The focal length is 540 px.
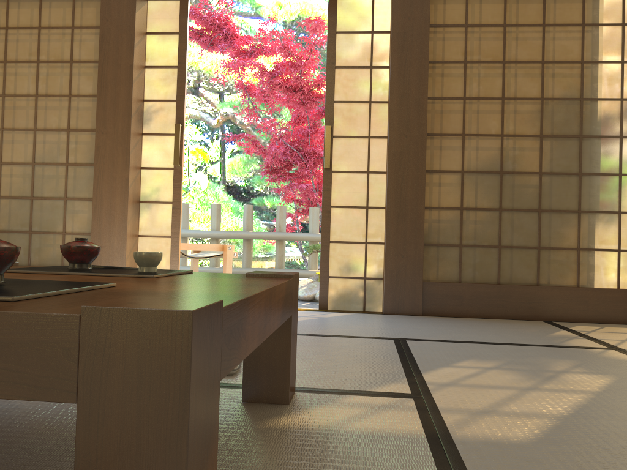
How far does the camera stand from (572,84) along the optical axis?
3.63m

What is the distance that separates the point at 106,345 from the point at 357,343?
1.91 meters

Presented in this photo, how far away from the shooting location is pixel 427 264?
3681mm

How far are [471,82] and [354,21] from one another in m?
0.95

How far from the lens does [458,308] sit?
11.8ft

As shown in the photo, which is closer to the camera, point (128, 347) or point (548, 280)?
point (128, 347)

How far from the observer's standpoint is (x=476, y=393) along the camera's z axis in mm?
1634

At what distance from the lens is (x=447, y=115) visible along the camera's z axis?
12.1ft

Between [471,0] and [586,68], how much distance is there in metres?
0.89

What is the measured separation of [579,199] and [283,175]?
4023mm

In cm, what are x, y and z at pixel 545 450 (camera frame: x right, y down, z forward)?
(50, 47, 118)

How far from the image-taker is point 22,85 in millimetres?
3980

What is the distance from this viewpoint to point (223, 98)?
9.97 metres

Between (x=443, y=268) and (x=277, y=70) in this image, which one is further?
(x=277, y=70)

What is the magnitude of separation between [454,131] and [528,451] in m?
2.82

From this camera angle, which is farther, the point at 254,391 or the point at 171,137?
the point at 171,137

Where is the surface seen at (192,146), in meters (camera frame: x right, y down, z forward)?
(-2.19, -1.60, 9.84)

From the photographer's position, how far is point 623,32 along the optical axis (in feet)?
11.8

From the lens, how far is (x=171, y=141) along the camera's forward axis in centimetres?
398

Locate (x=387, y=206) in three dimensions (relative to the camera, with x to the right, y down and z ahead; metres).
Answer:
(0.49, -0.19, 3.62)

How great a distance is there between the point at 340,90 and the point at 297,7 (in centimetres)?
708

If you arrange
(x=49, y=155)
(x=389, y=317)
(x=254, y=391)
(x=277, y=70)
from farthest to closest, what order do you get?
(x=277, y=70), (x=49, y=155), (x=389, y=317), (x=254, y=391)

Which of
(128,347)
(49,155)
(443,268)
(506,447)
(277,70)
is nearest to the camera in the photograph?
(128,347)
